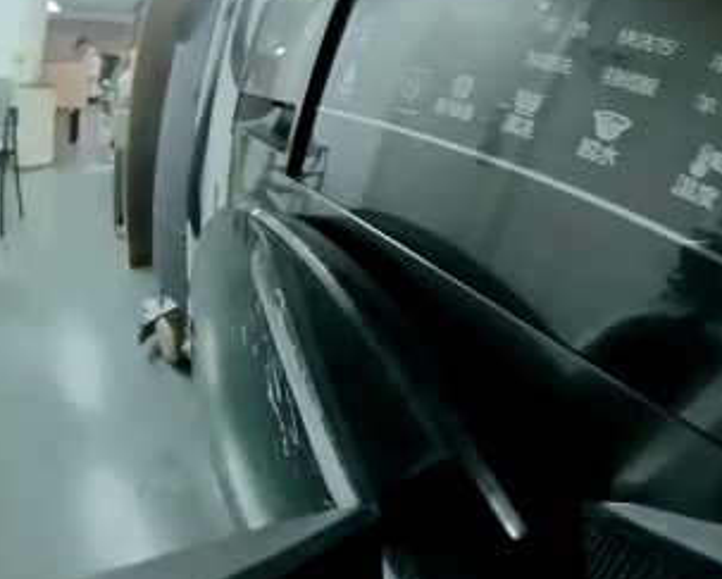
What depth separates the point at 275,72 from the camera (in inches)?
9.69

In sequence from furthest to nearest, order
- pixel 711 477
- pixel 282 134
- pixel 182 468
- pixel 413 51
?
1. pixel 182 468
2. pixel 282 134
3. pixel 413 51
4. pixel 711 477

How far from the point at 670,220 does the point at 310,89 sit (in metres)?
0.190

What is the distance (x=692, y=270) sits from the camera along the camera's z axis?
0.060 metres

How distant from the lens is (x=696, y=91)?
0.057 meters

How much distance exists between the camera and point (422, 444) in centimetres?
9.8

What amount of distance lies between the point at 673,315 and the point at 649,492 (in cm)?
6.0

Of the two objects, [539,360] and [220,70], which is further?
[220,70]

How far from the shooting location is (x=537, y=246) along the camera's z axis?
0.308ft

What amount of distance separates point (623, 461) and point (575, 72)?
0.118 metres

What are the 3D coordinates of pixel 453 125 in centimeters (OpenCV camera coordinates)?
(2.9, -5.7, 11.7)

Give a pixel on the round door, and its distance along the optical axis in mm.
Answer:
(432,411), 101 mm

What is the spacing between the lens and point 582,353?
91mm

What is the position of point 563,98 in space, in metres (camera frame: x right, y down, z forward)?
(0.053, -0.056, 0.085)

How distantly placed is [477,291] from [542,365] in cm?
3.3

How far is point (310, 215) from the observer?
0.199 meters

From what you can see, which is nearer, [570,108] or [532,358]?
[570,108]

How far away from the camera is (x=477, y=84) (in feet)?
0.357
